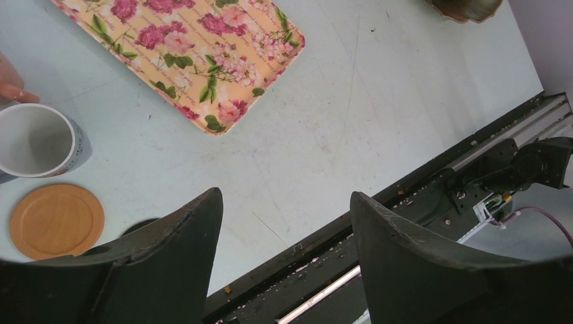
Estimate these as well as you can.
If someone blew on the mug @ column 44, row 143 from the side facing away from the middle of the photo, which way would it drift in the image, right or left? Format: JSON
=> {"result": "right"}
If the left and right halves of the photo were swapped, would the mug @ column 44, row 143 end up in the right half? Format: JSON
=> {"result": "yes"}
